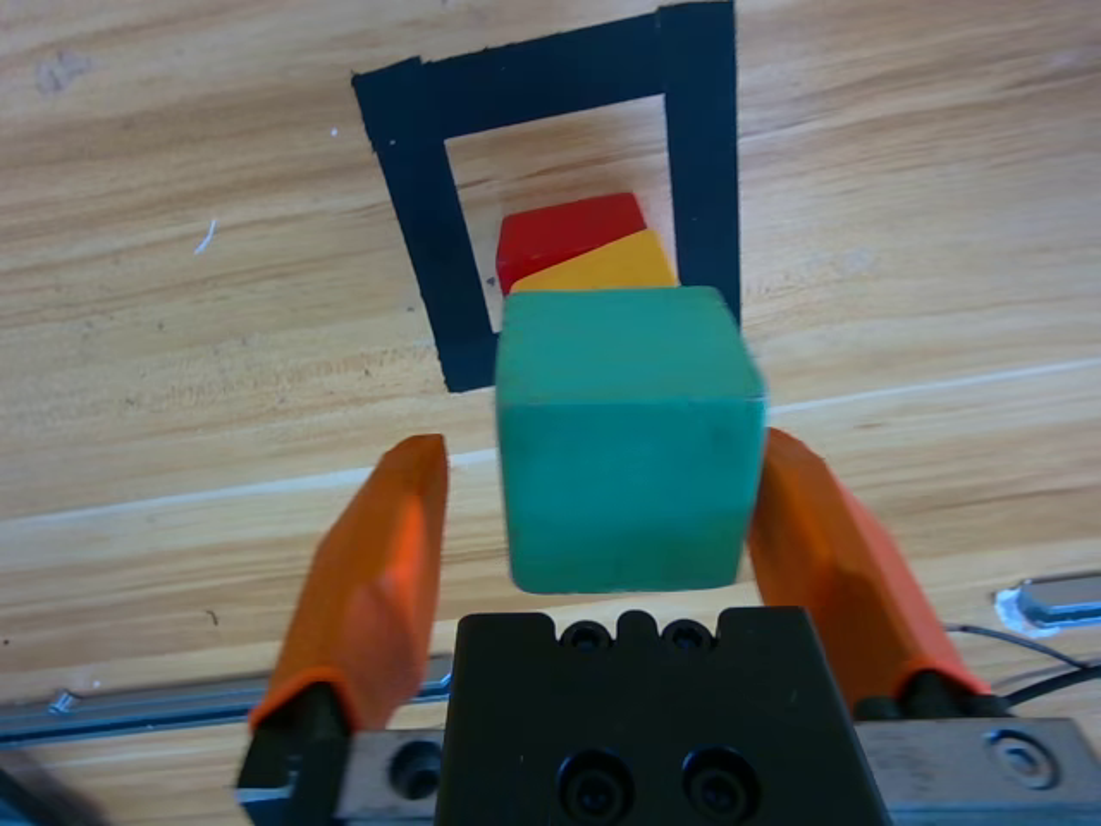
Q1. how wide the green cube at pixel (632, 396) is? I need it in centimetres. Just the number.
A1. 3.9

